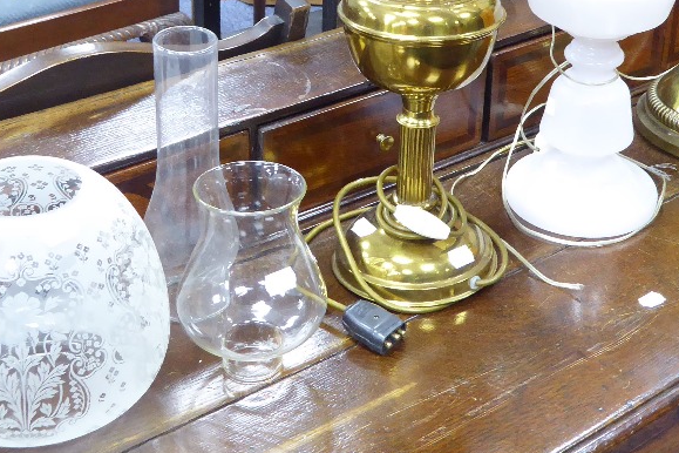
what depth is the white glass lamp shade at (31, 304) at
In m, please. Reply in plain English.

I'd estimate 1.21 metres.

